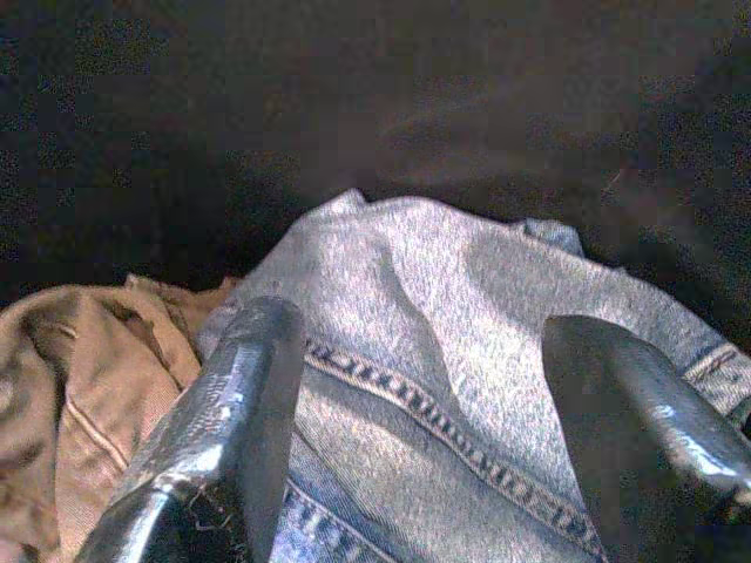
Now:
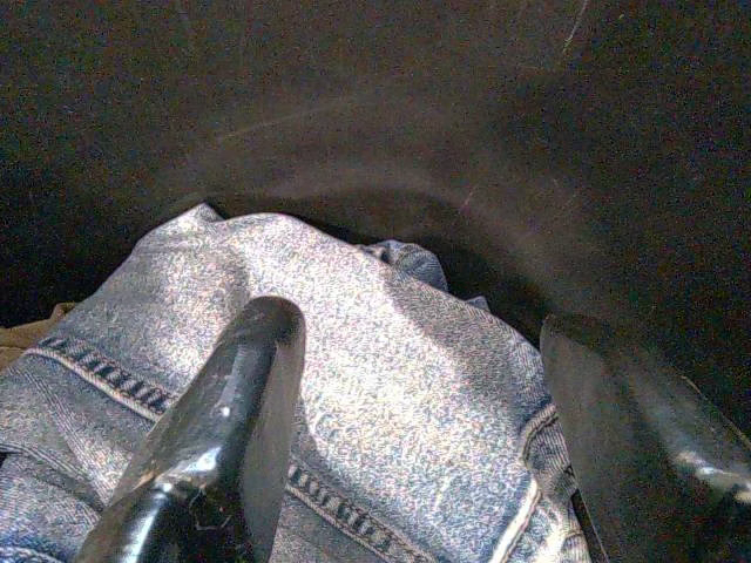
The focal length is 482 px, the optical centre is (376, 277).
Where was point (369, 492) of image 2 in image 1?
[509, 448]
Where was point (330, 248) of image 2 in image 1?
[473, 226]
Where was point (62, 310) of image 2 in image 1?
[230, 282]
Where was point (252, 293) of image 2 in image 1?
[397, 268]
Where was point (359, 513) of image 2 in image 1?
[500, 467]
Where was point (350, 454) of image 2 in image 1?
[492, 412]
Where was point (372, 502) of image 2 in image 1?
[513, 457]
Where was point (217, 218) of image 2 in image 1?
[364, 202]
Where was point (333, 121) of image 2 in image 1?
[490, 107]
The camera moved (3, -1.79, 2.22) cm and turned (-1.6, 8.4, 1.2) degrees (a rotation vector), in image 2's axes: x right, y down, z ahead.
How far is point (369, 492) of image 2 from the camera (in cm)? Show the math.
Same point in image 1: (509, 448)
Lens distortion: small
Without the rotation = (509, 448) rotated by (1.6, -8.4, -1.2) degrees = (438, 426)
Disparity in x = 438 - 369 = 69 px
Pixels from centre = 438 - 376 = 62 px
Depth = (focal length * move right - pixels from centre * move ahead) / disparity = (482 * 3 - 62 * 2.22) / 69 = (1446 - 137.64) / 69 = 1308.36 / 69 = 19.0 cm
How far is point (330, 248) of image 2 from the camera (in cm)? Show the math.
Same point in image 1: (473, 226)
Lens distortion: small
Without the rotation = (473, 226) rotated by (1.6, -8.4, -1.2) degrees = (400, 212)
Disparity in x = 400 - 330 = 70 px
Pixels from centre = 400 - 376 = 24 px
Depth = (focal length * move right - pixels from centre * move ahead) / disparity = (482 * 3 - 24 * 2.22) / 70 = (1446 - 53.28) / 70 = 1392.72 / 70 = 19.9 cm
